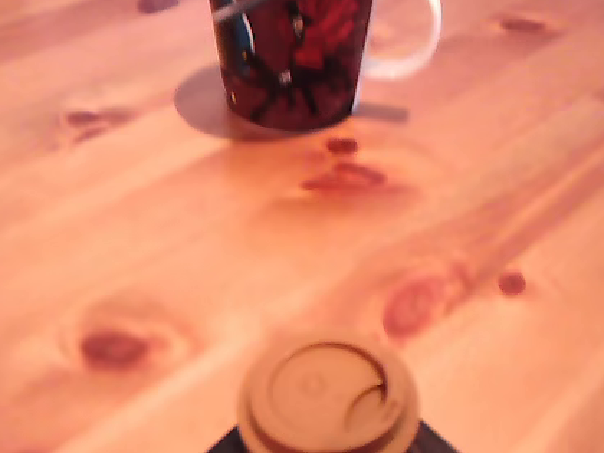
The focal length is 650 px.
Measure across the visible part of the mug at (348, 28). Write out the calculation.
Physical size ~ 10.3 cm
Edge pixels: (214, 28), (440, 28)
Apparent size = 440 - 214 = 226 px
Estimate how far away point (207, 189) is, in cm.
28.7
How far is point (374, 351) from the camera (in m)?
0.112
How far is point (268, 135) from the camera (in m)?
0.317
